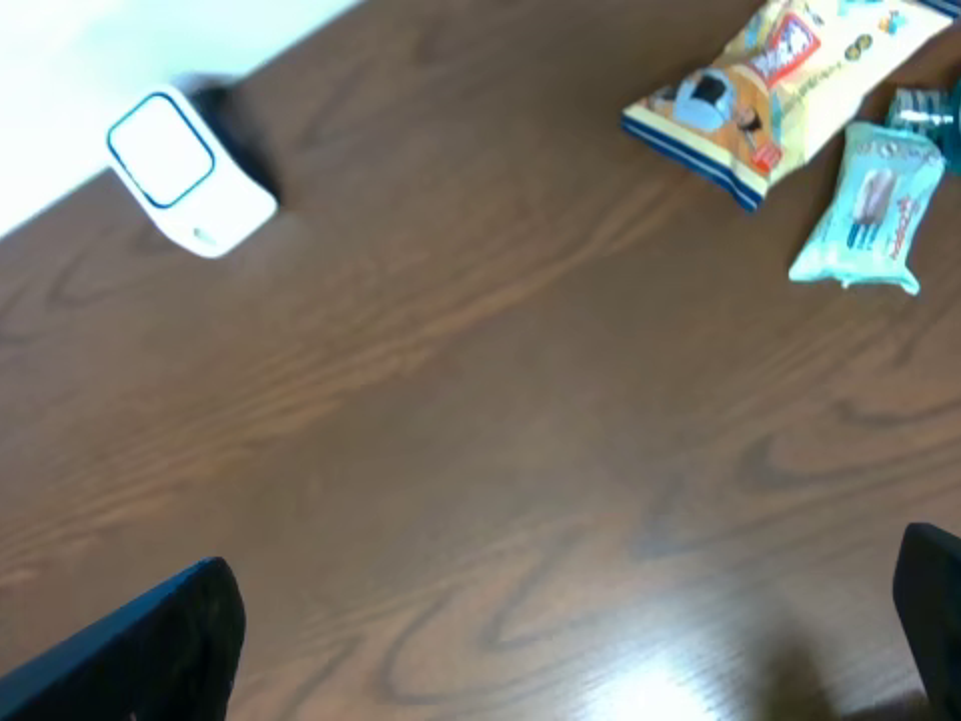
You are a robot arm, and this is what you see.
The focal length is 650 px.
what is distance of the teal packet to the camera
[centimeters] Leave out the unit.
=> 44
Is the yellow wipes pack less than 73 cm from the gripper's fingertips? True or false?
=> true
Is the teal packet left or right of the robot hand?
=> right
